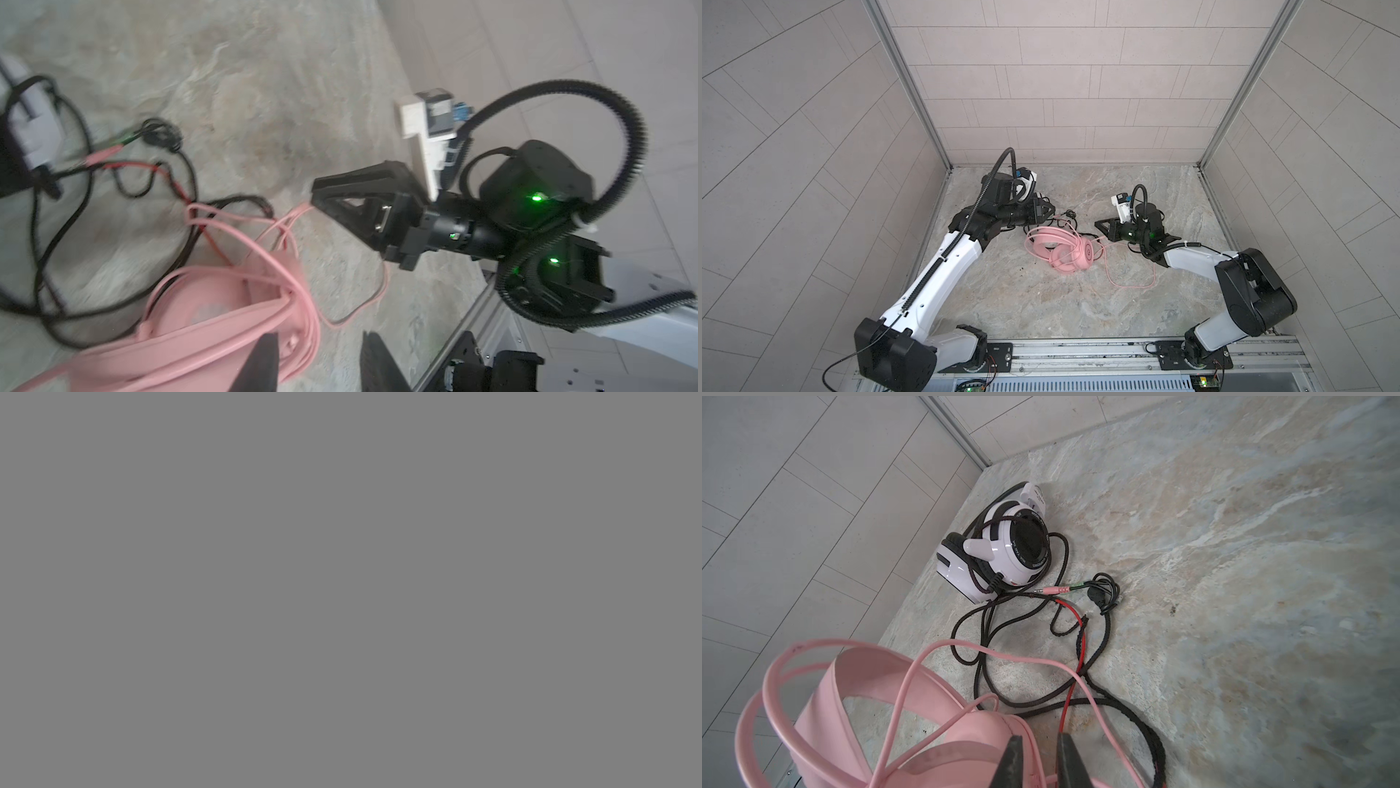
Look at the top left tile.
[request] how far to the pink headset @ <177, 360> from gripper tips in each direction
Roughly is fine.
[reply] 81 mm to the left; 90 mm down; 58 mm forward.
